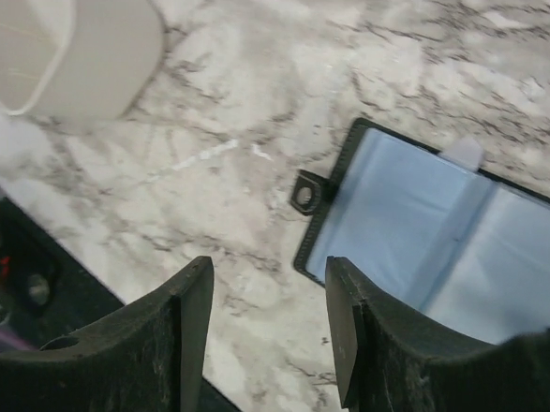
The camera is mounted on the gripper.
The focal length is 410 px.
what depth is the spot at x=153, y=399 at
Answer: approx. 3.3in
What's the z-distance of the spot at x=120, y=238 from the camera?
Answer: approx. 13.5in
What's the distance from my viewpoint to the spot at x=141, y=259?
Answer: approx. 13.2in
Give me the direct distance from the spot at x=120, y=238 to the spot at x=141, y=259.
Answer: approx. 1.1in
